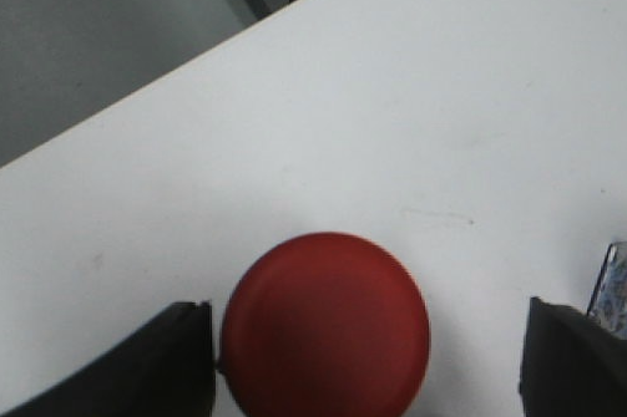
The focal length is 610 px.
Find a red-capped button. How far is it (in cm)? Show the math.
Pixel: (325, 326)
Edges: (221, 341), (428, 341)
Apparent size = 428 − 221 = 207 px
Actual size ≈ 3.7 cm
Distance = focal length × actual size / apparent size = 610 × 3.7 / 207 = 10.9 cm
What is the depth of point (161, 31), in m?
0.914
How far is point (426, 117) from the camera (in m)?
0.199
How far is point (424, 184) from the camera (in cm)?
19.6
